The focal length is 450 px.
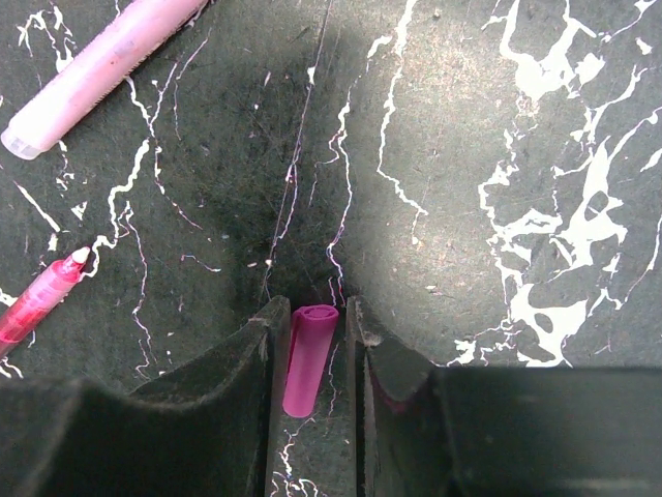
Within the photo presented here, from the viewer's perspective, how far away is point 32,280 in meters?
0.150

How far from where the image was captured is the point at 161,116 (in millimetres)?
132

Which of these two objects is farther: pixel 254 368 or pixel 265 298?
pixel 265 298

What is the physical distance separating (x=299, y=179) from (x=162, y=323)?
7.0 cm

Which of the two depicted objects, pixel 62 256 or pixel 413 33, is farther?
pixel 62 256

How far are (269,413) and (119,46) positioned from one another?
10.1cm

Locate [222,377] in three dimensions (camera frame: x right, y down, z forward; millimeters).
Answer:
(-19, 23, 80)

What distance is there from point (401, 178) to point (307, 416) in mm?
95

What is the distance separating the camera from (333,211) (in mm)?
141

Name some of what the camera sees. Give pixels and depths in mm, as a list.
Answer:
- translucent red stick pen [23,312]: 144 mm
- pale pink pen [96,67]: 117 mm
- short magenta plastic pen cap [309,362]: 152 mm

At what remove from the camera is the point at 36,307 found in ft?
0.471

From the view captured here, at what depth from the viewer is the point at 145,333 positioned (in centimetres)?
15.7

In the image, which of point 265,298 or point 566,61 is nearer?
point 566,61

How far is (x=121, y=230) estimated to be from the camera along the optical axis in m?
0.144

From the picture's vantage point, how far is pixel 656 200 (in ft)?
0.456

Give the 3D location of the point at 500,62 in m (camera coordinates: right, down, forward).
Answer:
(0.048, -0.053, 0.126)

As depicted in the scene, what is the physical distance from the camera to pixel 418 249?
14.5 centimetres
